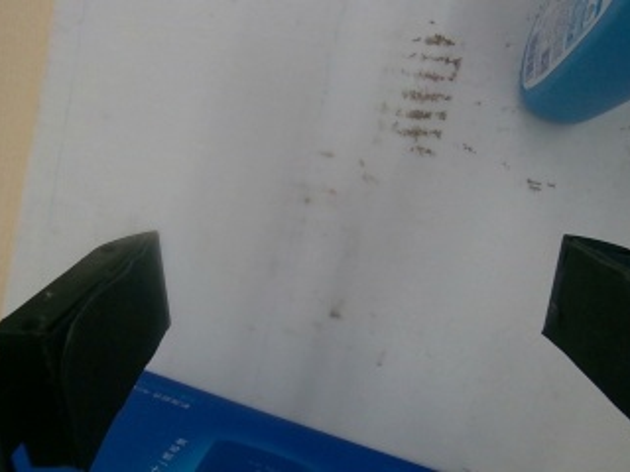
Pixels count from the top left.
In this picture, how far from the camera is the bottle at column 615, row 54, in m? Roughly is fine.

0.16

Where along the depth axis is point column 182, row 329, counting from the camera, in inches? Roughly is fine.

12

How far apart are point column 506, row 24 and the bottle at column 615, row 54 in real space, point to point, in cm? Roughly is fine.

11

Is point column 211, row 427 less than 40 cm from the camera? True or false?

true

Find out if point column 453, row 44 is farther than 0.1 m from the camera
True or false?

true

